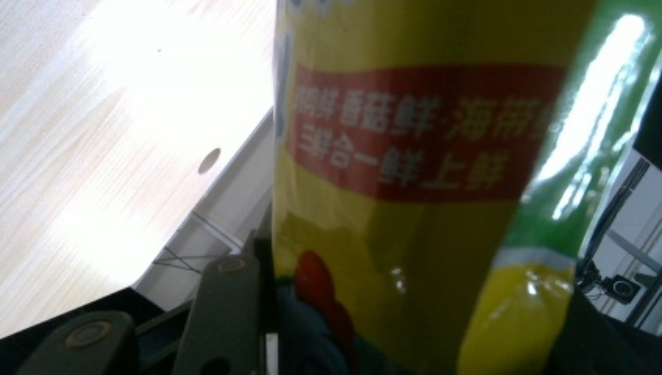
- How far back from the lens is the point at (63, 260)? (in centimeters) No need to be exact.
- Around 33cm
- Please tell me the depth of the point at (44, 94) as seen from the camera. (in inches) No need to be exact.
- Around 8in
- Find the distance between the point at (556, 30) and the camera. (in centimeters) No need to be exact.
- Around 4cm
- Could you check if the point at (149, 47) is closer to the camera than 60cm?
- Yes
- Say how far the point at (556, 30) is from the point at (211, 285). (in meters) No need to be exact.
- Around 0.07m
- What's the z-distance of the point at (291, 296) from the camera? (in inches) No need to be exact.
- Around 3in
